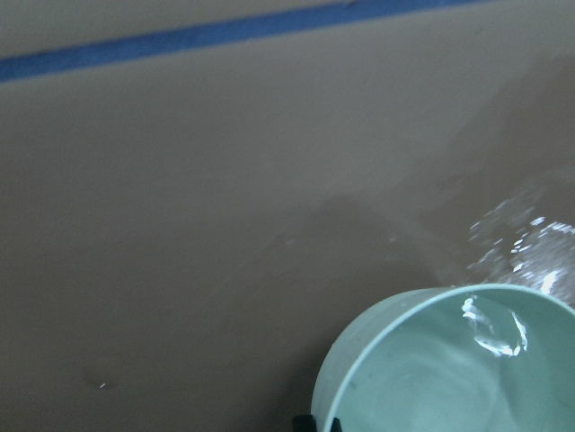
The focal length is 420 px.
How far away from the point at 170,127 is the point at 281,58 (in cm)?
5.7

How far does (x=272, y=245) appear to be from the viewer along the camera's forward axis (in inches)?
7.60

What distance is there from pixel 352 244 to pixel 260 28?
104mm

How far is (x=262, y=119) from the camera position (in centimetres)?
18.5

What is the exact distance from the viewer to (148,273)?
0.191m

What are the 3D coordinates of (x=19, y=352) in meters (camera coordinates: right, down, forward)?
(-0.124, 0.062, 0.192)

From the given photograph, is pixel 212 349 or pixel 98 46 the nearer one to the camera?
pixel 98 46

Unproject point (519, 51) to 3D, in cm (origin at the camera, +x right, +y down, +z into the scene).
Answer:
(10.5, -7.5, 18.8)

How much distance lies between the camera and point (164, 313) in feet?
0.637

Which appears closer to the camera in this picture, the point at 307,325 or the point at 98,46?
the point at 98,46

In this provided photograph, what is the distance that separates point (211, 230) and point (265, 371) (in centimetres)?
7.3

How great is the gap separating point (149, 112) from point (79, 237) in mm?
64

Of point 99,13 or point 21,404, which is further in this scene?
point 21,404

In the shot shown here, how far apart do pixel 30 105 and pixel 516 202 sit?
22.3 cm

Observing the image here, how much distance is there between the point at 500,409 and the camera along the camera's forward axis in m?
0.198

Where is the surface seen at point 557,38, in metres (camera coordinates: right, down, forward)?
(0.122, -0.082, 0.188)

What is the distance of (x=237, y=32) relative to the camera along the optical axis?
0.179m

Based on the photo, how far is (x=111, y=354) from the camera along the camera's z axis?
0.195 meters

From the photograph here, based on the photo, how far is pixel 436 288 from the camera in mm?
195

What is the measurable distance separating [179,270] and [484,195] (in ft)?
0.481

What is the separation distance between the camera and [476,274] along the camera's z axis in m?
0.202
